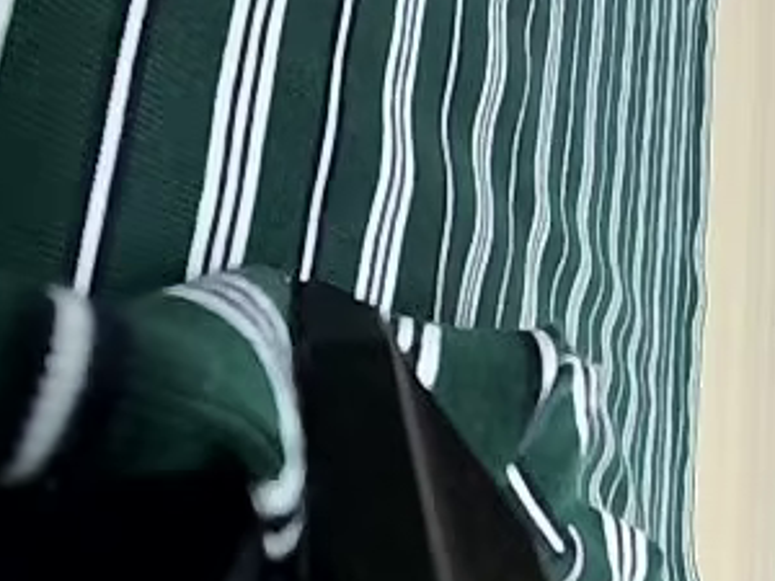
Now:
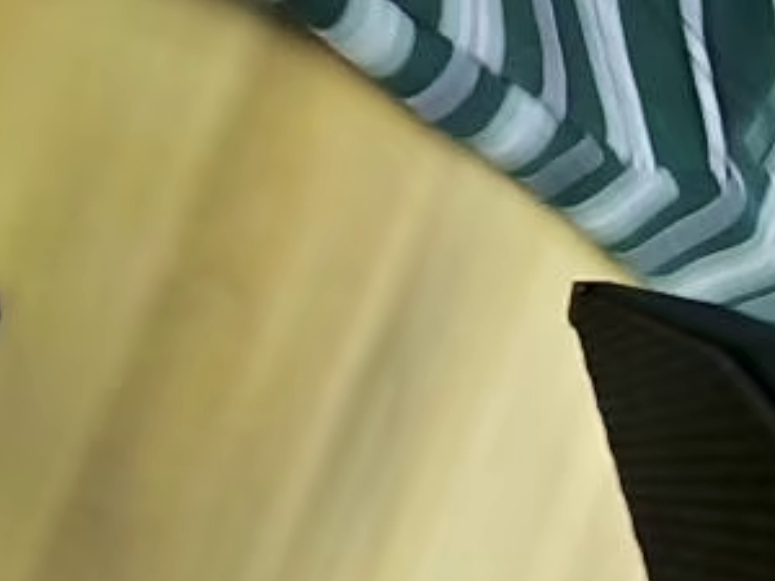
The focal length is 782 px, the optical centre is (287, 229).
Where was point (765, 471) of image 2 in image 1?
on the gripper
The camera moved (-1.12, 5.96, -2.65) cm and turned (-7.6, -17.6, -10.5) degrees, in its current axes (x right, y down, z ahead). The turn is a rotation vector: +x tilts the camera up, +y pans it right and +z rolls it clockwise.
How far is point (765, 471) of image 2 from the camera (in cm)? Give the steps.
Match in image 1: it moves with the camera, so can't triangulate
Depth by eye ≈ 6.2 cm
